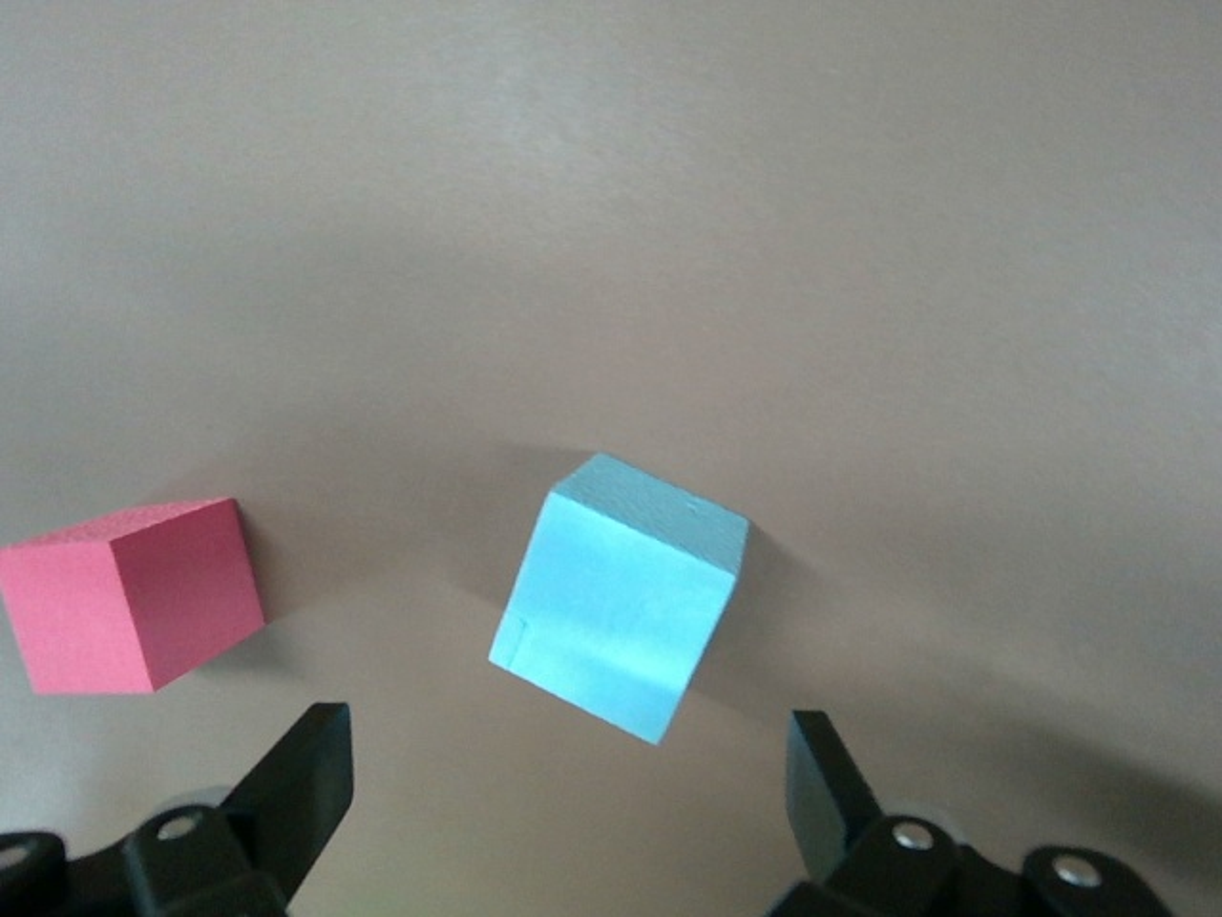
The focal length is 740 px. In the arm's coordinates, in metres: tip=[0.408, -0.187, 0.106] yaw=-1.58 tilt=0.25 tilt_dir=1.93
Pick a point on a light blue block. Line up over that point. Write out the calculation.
Light blue block: at (631, 564)
Going straight down, the gripper lands at: (625, 646)
Gap right in the picture: about 0.002 m
Gap up in the picture: about 0.025 m
Picture right, in the arm's axes = (cos(yaw), sin(yaw)) = (cos(-1.58), sin(-1.58)) = (-0.009, -1.000)
Picture up, in the arm's axes = (-sin(yaw), cos(yaw)) = (1.000, -0.009)
Move = gap right * picture right + gap up * picture up = 0.002 * (-0.009, -1.000) + 0.025 * (1.000, -0.009) = (0.025, -0.002) m
New position = tip + move = (0.408, -0.187) + (0.025, -0.002) = (0.433, -0.189) m
Distance to move = sqrt(0.025^2 + (-0.002)^2) = 0.025 m
Already lined up (within 0.02 m)? 0.025 >= 0.02, so no
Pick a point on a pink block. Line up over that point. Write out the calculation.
Pink block: at (125, 600)
Going straight down, the gripper lands at: (625, 646)
Gap right in the picture: about -0.185 m
Gap up in the picture: about 0.000 m
Picture right, in the arm's axes = (cos(yaw), sin(yaw)) = (cos(-1.58), sin(-1.58)) = (-0.009, -1.000)
Picture up, in the arm's axes = (-sin(yaw), cos(yaw)) = (1.000, -0.009)
Move = gap right * picture right + gap up * picture up = -0.185 * (-0.009, -1.000) + 0.000 * (1.000, -0.009) = (0.002, 0.185) m
New position = tip + move = (0.408, -0.187) + (0.002, 0.185) = (0.410, -0.002) m
Distance to move = sqrt(0.002^2 + 0.185^2) = 0.185 m
Already lined up (within 0.02 m)? 0.185 >= 0.02, so no
